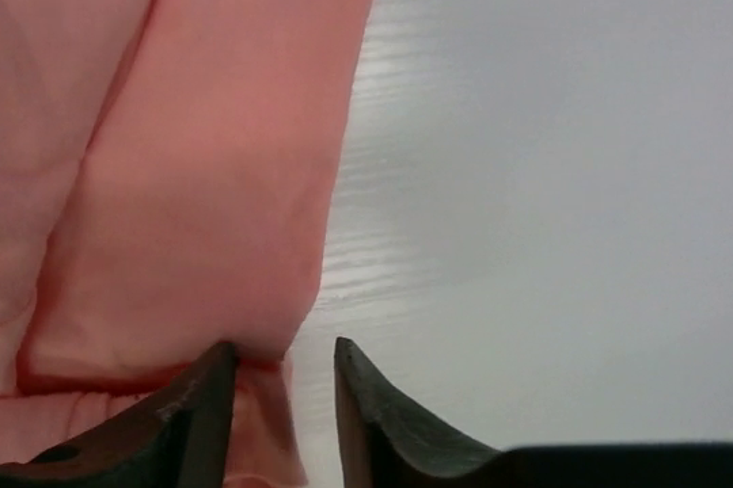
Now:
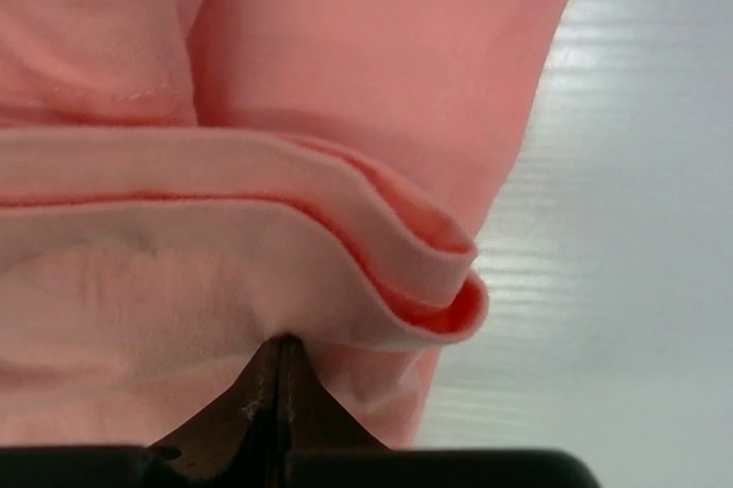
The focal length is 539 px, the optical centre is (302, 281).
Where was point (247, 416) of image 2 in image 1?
on the gripper
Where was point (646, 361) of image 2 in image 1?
[441, 274]
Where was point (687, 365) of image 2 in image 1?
[469, 270]
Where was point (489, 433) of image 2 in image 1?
hidden
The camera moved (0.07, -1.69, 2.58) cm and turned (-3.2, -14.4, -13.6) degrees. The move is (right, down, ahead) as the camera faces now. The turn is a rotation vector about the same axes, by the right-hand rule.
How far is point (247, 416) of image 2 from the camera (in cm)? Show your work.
Same point in image 1: it moves with the camera, so can't triangulate
Estimated depth ≈ 9.2 cm
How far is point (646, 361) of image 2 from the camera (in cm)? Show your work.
Same point in image 1: (441, 274)
Lens distortion: small
Corrected for the turn = (441, 274) rotated by (3.2, 14.4, 13.6) degrees = (599, 295)
Disparity in y = 295 - 361 = -66 px
Pixels from centre = 295 - 281 = 14 px
Depth = (focal length × move down - pixels from centre × move ahead) / disparity = (539 × (-1.69) - 14 × 2.58) / (-66) = (-910.91 - 36.12) / (-66) = -947.03 / (-66) = 14.3 cm
